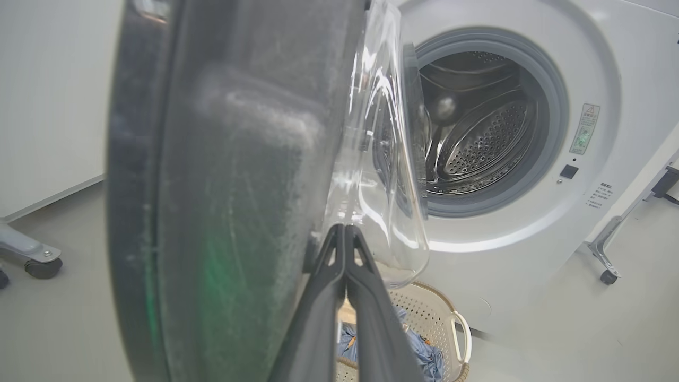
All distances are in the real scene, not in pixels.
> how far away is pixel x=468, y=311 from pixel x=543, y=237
I get 24.3 cm.
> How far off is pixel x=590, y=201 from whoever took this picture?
About 40.0 cm from the camera.
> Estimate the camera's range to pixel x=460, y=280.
53.3 cm.
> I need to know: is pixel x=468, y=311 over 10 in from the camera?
yes
